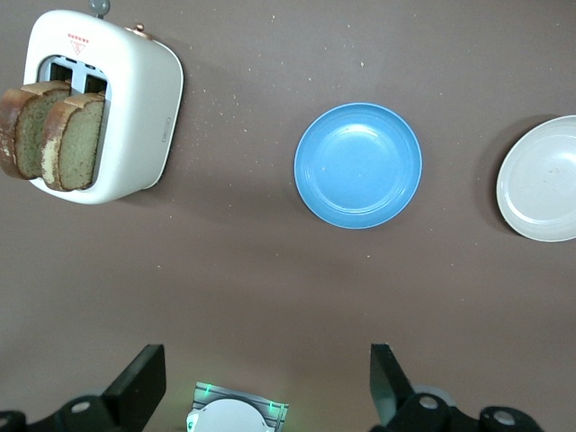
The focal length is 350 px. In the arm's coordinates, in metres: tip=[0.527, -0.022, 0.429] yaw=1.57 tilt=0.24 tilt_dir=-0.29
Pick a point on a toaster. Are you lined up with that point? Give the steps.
Toaster: pixel (78, 49)
Spot straight below the gripper: (302, 177)
Error right in the picture ≈ -0.245 m
Error up in the picture ≈ 0.177 m
Picture right, in the arm's axes = (cos(yaw), sin(yaw)) = (cos(1.57), sin(1.57)) = (0.001, 1.000)
Picture up, in the arm's axes = (-sin(yaw), cos(yaw)) = (-1.000, 0.001)
Move = error right · picture right + error up · picture up = -0.245 · (0.001, 1.000) + 0.177 · (-1.000, 0.001) = (-0.177, -0.245) m
New position = tip + move = (0.527, -0.022) + (-0.177, -0.245) = (0.350, -0.267) m
Distance to move = √((-0.177)² + (-0.245)²) = 0.302 m
Lined up (within 0.02 m)? 0.302 ≥ 0.02, so no
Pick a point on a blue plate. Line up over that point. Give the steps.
Blue plate: pixel (358, 157)
Spot straight below the gripper: (302, 177)
Error right in the picture ≈ 0.091 m
Error up in the picture ≈ 0.031 m
Picture right, in the arm's axes = (cos(yaw), sin(yaw)) = (cos(1.57), sin(1.57)) = (0.001, 1.000)
Picture up, in the arm's axes = (-sin(yaw), cos(yaw)) = (-1.000, 0.001)
Move = error right · picture right + error up · picture up = 0.091 · (0.001, 1.000) + 0.031 · (-1.000, 0.001) = (-0.031, 0.091) m
New position = tip + move = (0.527, -0.022) + (-0.031, 0.091) = (0.496, 0.069) m
Distance to move = √((-0.031)² + 0.091²) = 0.096 m
Lined up before moving (within 0.02 m)? 0.096 ≥ 0.02, so no
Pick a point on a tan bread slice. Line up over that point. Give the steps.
Tan bread slice: pixel (24, 107)
Spot straight below the gripper: (302, 177)
Error right in the picture ≈ -0.272 m
Error up in the picture ≈ 0.114 m
Picture right, in the arm's axes = (cos(yaw), sin(yaw)) = (cos(1.57), sin(1.57)) = (0.001, 1.000)
Picture up, in the arm's axes = (-sin(yaw), cos(yaw)) = (-1.000, 0.001)
Move = error right · picture right + error up · picture up = -0.272 · (0.001, 1.000) + 0.114 · (-1.000, 0.001) = (-0.114, -0.272) m
New position = tip + move = (0.527, -0.022) + (-0.114, -0.272) = (0.413, -0.294) m
Distance to move = √((-0.114)² + (-0.272)²) = 0.295 m
Lined up before moving (within 0.02 m)? 0.295 ≥ 0.02, so no
